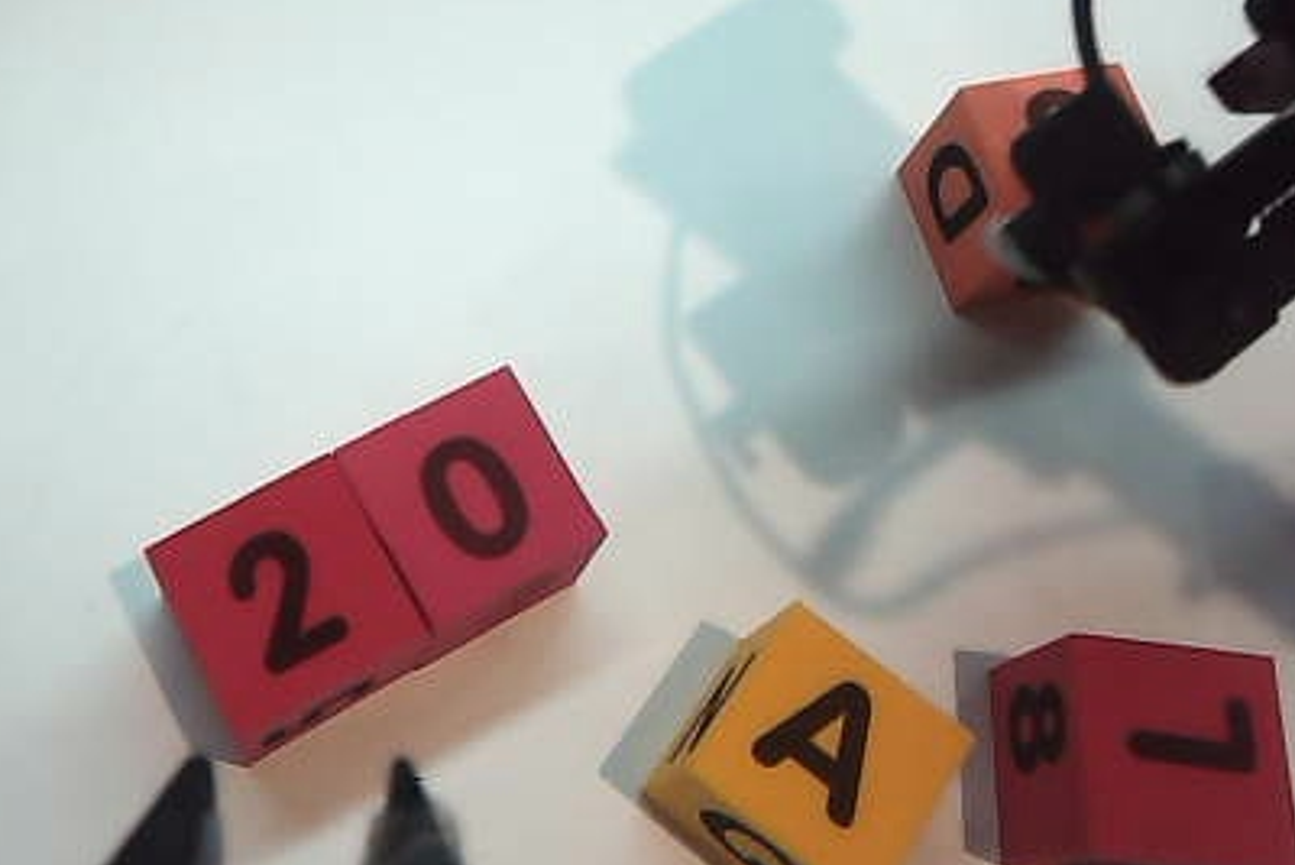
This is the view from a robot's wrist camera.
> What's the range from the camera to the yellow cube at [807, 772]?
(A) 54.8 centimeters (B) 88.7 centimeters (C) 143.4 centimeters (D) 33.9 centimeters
D
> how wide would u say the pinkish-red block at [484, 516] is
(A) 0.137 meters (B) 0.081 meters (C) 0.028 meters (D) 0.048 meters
D
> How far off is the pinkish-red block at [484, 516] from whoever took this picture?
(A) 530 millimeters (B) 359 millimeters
B
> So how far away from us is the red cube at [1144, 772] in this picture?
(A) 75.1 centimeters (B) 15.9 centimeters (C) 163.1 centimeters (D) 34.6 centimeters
D
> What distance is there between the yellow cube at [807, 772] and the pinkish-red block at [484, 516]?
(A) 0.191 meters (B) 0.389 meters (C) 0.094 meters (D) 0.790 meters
C
